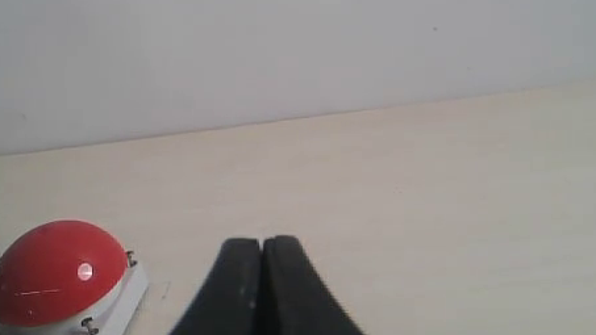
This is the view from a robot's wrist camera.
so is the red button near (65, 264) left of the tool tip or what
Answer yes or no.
yes
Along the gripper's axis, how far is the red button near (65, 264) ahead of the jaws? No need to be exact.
25cm
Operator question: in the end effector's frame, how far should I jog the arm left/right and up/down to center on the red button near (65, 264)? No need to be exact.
12cm to the left, then 17cm down
